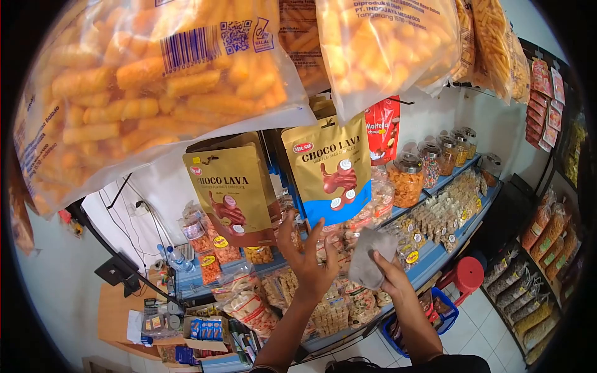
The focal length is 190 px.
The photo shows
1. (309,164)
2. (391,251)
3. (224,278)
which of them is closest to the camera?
(309,164)

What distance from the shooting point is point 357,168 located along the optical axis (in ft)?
1.26

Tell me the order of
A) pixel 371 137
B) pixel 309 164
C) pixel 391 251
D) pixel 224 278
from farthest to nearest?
pixel 224 278 → pixel 371 137 → pixel 391 251 → pixel 309 164

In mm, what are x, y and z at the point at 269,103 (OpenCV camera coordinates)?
(-22, -57, 123)

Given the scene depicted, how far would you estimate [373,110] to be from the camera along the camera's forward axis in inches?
19.53

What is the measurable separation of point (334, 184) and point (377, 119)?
0.28 m

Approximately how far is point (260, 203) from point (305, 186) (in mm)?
90

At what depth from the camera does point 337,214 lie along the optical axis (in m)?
0.41

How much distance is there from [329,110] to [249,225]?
29.5 cm

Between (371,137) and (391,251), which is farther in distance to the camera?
(371,137)

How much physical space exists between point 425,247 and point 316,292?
100.3 cm

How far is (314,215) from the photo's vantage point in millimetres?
400

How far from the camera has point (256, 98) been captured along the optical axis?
0.354 ft

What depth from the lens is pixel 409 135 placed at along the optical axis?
1.38 meters

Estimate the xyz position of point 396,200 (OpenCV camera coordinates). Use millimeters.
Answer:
(587, 93, 1081)

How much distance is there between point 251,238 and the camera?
1.284 ft

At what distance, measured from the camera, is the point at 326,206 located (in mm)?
389

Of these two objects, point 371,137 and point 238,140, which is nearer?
point 238,140

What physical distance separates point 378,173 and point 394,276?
0.71 meters

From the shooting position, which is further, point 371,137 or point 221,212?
point 371,137

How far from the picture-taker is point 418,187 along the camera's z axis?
3.340 ft

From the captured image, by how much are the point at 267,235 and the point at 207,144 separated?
226 millimetres

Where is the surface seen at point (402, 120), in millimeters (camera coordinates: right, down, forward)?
(775, -502, 1255)
